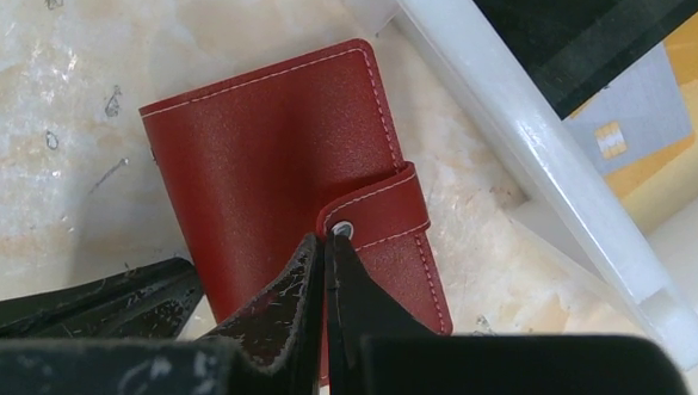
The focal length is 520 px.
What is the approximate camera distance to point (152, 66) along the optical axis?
0.170 m

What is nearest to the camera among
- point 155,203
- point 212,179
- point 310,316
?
point 310,316

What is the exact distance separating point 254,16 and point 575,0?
10.3 cm

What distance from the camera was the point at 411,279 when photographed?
0.168m

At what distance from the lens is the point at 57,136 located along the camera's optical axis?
17.3 cm

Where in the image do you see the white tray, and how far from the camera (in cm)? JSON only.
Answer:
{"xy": [505, 110], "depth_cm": 10.0}

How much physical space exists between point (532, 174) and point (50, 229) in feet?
0.530

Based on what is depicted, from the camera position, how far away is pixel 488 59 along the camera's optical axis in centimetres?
9.8

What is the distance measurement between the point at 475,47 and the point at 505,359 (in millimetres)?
76

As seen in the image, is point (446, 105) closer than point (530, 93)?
No

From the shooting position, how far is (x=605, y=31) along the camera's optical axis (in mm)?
162

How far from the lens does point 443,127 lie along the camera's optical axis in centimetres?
17.9

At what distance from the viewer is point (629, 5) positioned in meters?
0.160

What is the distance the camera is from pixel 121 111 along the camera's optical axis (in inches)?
6.79

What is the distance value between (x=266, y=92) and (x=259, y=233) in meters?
0.044

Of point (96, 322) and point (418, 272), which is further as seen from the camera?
point (418, 272)

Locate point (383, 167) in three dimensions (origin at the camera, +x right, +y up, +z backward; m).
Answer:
(0.011, 0.009, -0.161)

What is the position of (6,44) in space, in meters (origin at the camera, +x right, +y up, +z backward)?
(-0.114, 0.051, -0.166)
